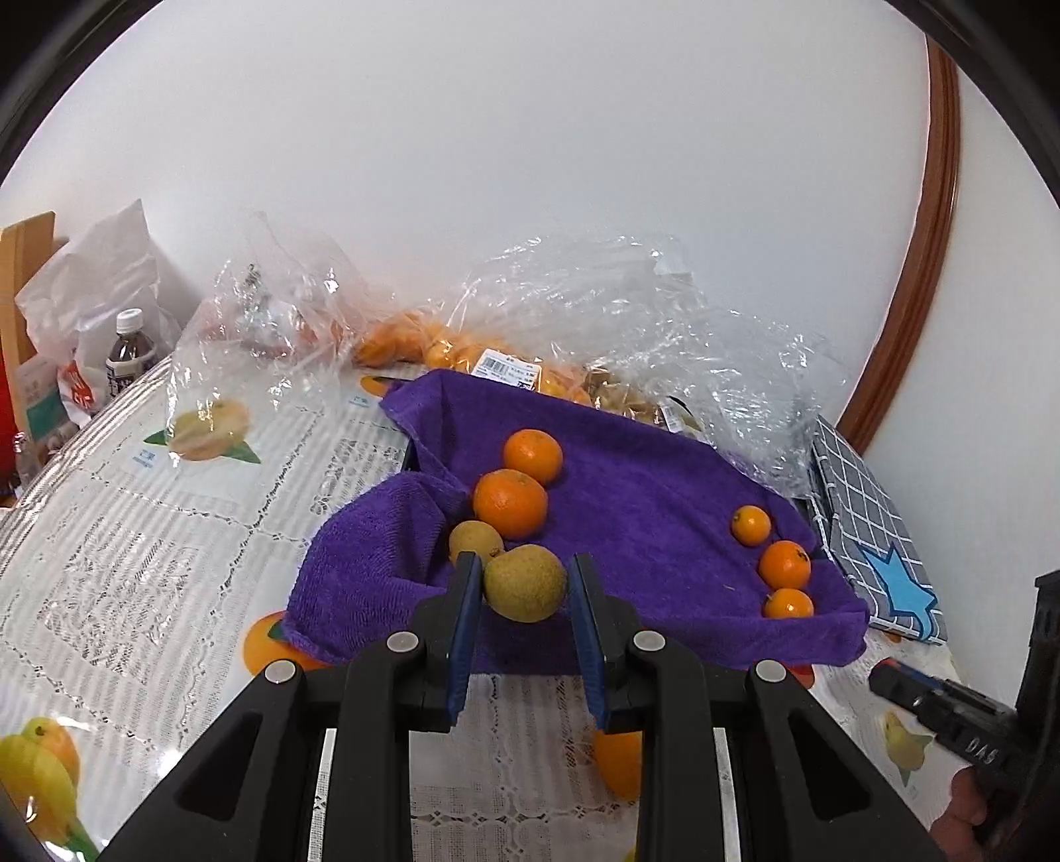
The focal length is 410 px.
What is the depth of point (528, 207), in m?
0.390
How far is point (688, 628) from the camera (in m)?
0.163
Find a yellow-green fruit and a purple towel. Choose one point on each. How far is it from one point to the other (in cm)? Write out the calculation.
Yellow-green fruit: pixel (524, 585), depth ~ 11.1 cm
Purple towel: pixel (642, 498), depth ~ 30.7 cm
Offset in the image plane ~ 9.2 cm
Depth offset = 30.7 - 11.1 = 19.6 cm
Distance = sqrt(offset in the image plane**2 + depth offset**2) = sqrt(9.2**2 + 19.6**2) = 21.7 cm
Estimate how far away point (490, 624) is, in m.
0.143
